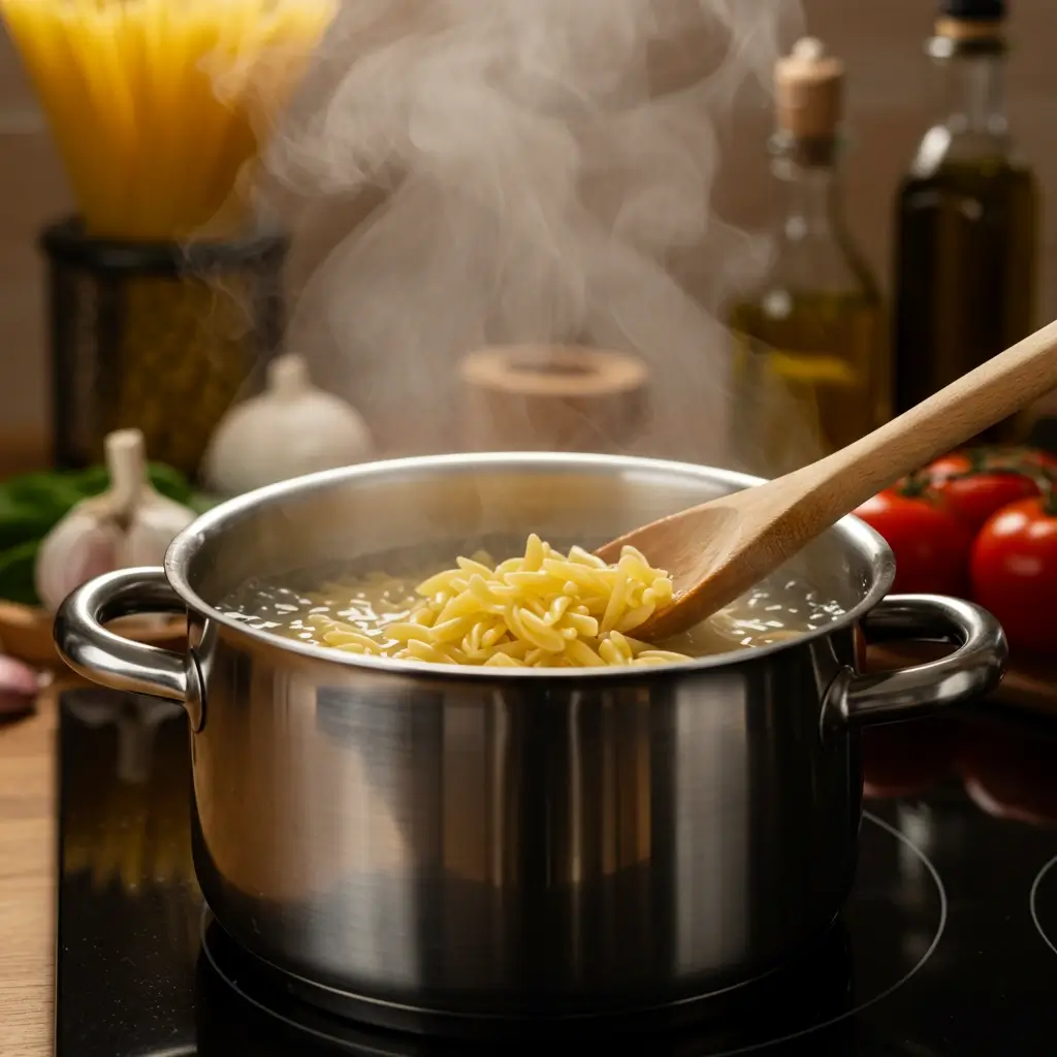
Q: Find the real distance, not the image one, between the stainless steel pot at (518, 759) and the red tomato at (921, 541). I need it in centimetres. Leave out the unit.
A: 38.2
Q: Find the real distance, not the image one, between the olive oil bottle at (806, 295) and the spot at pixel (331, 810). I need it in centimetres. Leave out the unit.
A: 53.6
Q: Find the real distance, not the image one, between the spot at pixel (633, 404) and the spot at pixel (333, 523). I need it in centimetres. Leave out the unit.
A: 31.4
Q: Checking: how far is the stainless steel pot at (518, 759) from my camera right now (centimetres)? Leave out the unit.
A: 77.0
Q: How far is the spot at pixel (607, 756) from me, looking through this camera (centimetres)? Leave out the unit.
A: 77.2
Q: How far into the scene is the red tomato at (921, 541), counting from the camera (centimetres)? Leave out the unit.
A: 110.8
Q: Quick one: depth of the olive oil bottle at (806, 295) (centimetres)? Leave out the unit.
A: 125.0
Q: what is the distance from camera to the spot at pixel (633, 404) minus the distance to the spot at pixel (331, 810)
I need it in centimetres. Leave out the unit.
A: 44.3
